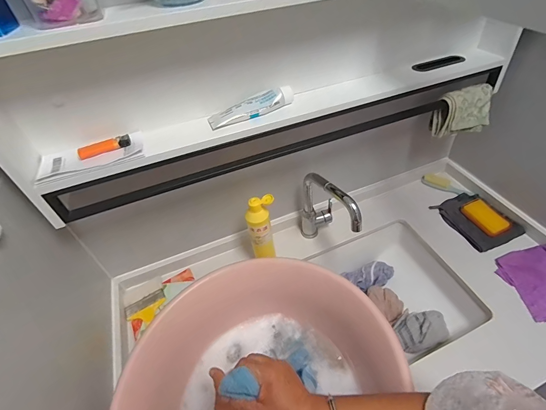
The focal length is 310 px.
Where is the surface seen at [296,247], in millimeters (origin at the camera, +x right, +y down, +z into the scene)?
(68, 121, 888)

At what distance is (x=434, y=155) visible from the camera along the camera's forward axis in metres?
0.958

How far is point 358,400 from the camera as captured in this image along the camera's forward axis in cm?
40.0

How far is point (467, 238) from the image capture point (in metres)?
0.799

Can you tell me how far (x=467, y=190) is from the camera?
918mm

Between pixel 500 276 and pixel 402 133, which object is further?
pixel 402 133

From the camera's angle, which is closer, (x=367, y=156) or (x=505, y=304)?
(x=505, y=304)

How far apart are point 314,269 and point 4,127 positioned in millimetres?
534

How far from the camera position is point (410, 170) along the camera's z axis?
3.240ft

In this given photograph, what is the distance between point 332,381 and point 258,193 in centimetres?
50.1

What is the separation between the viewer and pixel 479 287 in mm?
703

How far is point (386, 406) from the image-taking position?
380 millimetres

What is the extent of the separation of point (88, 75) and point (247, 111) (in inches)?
10.52

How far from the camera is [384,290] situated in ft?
2.702

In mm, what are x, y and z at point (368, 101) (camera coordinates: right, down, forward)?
(194, -209, 611)

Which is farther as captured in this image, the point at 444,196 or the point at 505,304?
the point at 444,196

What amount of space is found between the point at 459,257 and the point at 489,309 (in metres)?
0.135

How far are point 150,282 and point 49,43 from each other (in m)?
0.570

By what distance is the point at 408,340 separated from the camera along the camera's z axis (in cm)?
73.1

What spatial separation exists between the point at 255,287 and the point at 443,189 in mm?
676

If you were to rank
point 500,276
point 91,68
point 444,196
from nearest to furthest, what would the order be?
point 91,68
point 500,276
point 444,196

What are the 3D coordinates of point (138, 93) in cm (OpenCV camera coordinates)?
(-24.9, -20.9, 59.6)

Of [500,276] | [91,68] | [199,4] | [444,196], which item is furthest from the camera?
[444,196]
